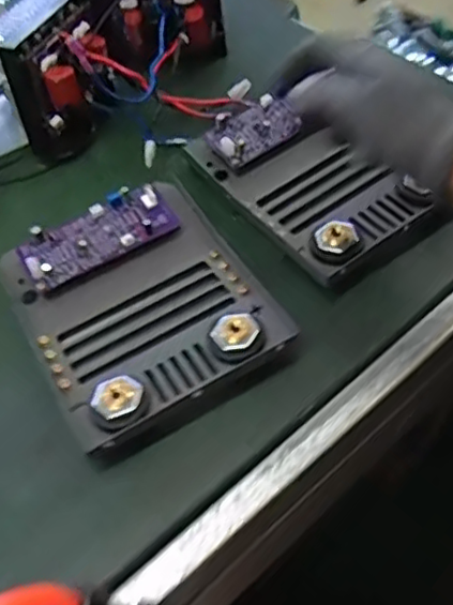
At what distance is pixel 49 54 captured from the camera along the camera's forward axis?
55.0 centimetres

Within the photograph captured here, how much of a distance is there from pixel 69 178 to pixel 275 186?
188 millimetres

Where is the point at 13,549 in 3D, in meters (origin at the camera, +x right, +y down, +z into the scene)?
(-0.122, 0.142, 0.404)

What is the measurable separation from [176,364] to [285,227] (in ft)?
0.450

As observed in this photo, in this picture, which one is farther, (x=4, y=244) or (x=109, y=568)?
(x=4, y=244)

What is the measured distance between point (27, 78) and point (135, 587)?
0.383 metres

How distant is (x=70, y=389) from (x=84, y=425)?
28mm

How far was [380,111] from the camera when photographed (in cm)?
39.3

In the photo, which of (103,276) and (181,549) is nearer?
(181,549)

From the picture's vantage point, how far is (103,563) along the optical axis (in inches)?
15.90

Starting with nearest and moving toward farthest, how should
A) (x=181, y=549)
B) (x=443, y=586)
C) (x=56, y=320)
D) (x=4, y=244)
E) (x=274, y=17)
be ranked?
(x=181, y=549), (x=56, y=320), (x=4, y=244), (x=274, y=17), (x=443, y=586)

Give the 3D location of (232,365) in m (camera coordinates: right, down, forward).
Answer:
(0.004, 0.040, 0.437)

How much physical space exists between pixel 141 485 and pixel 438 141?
27.3cm

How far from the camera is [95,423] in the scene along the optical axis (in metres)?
0.429

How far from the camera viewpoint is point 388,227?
0.498 metres

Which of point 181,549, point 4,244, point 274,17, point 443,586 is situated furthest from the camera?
point 443,586

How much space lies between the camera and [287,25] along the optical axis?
2.283ft

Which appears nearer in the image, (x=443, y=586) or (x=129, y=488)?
(x=129, y=488)

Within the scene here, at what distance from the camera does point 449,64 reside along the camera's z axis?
73.1 cm

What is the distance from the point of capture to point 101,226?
1.676 feet

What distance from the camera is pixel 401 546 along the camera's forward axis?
1.075 meters

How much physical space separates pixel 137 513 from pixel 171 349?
10.4cm

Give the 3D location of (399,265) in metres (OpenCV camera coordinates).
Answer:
(0.134, -0.029, 0.527)
